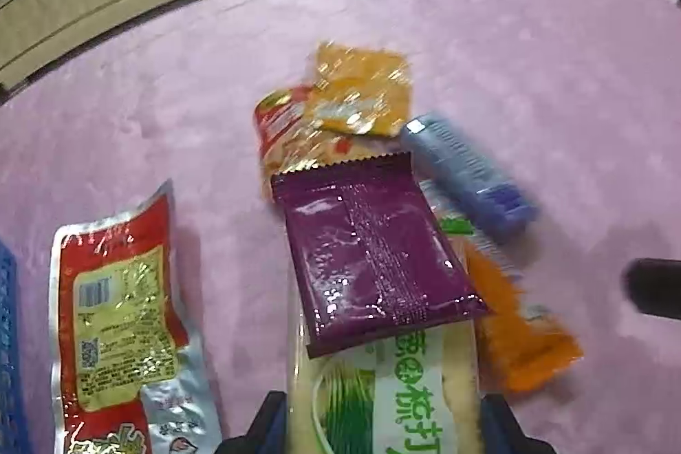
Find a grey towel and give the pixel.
Can't see any grey towel.
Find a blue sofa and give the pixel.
No blue sofa in this image.
How far from the camera would you say the orange wrapper at (520, 338) is? No need to be exact. Spell it out.
Sixteen centimetres.
2 centimetres wide hole, the purple sachet pass or not
Nope.
Give the pixel coordinates of the cracker packet.
(386, 448)
Find a yellow foil packet and give the pixel.
(363, 93)
